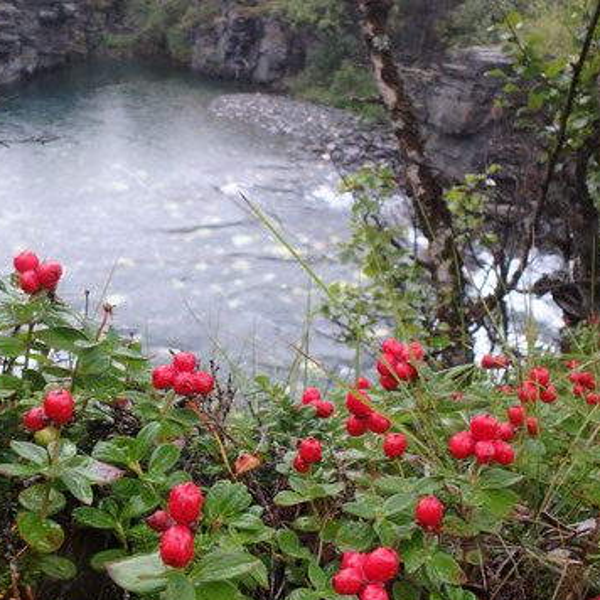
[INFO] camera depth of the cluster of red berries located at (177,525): 7 inches
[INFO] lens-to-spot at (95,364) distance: 8 inches
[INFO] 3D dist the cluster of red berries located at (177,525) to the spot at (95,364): 2 inches
